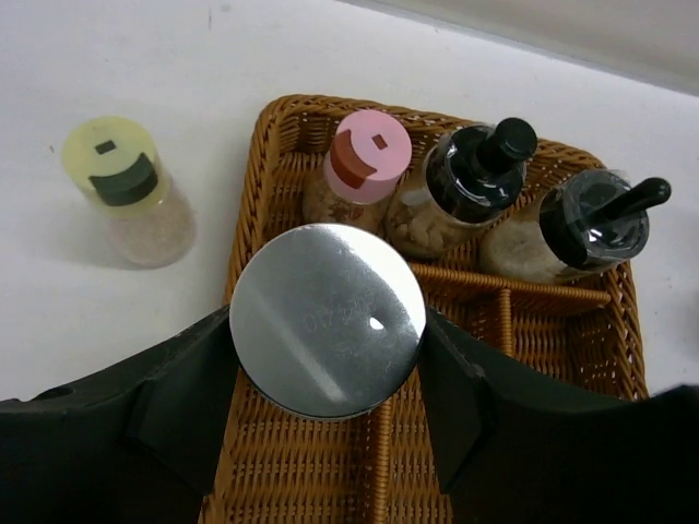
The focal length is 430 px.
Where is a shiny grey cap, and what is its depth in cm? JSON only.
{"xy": [329, 302], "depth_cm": 12.6}
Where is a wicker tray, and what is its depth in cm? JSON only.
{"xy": [289, 468], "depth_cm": 28.4}
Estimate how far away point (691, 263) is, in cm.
41.9
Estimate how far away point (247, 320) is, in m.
0.12
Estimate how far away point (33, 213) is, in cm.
30.9
